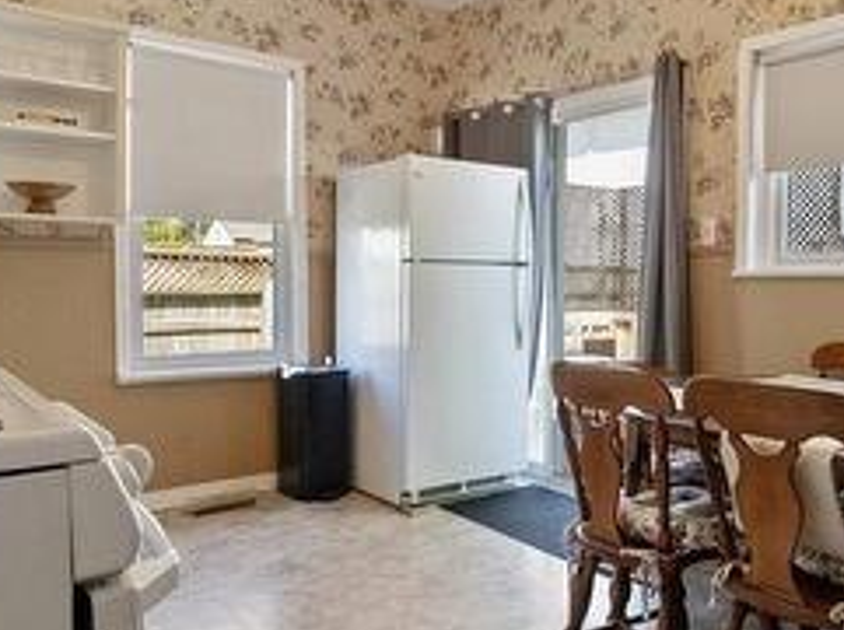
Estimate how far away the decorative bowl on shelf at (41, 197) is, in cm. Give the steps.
Edge pixels: (5, 186), (75, 189)
Physical span ~ 28.2 cm
Span in pixels = sqrt((75 - 5)**2 + (189 - 186)**2) = 70 px
Focal length ~ 860 px
Depth = focal length * physical span / span in pixels = 860 * 28.2 / 70 = 346.5 cm
